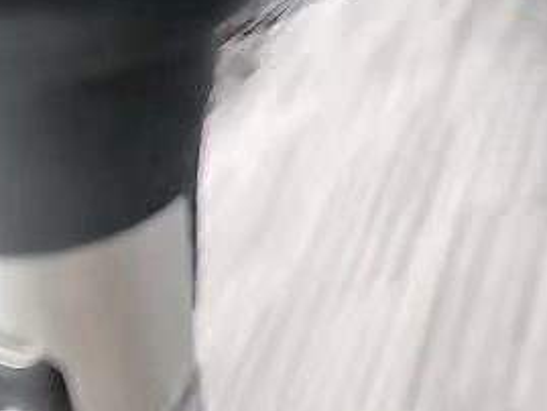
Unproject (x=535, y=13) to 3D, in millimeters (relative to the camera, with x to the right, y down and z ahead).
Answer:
(387, -282, 913)

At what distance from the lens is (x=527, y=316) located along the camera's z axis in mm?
757

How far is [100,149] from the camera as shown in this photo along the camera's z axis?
0.299ft

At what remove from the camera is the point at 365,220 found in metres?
1.015

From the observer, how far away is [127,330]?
0.121m

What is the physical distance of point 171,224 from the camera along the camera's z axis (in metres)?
0.112

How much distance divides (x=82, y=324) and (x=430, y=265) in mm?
820

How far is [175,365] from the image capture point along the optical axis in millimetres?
137

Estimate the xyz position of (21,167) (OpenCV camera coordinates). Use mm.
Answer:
(-34, -5, 88)

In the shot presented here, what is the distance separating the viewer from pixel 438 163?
3.103 feet

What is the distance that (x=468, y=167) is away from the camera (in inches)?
35.64

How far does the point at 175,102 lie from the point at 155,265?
35 millimetres

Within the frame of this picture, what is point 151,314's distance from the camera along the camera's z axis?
0.402ft

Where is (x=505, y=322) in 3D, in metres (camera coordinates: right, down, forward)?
(0.279, 0.141, 0.775)
